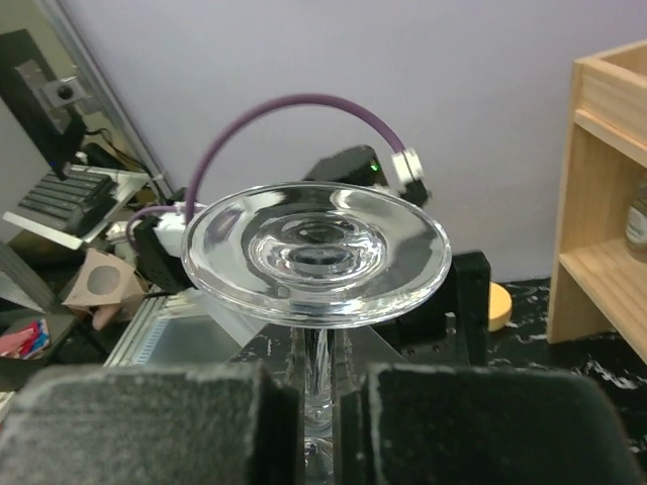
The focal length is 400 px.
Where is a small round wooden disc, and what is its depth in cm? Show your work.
Location: (499, 297)
Edges: (499, 329), (501, 286)
Size in the image = √((501 − 499)² + (329 − 286)²) = 43 px
Physical size ≈ 8.2 cm
Distance from the camera = focal length × physical size ÷ size in the image = 400 × 8.2 ÷ 43 = 76.3 cm
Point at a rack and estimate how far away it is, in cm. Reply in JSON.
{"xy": [598, 292], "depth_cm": 50.3}
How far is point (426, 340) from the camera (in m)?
0.300
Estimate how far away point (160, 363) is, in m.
0.922
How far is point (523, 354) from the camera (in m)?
0.697
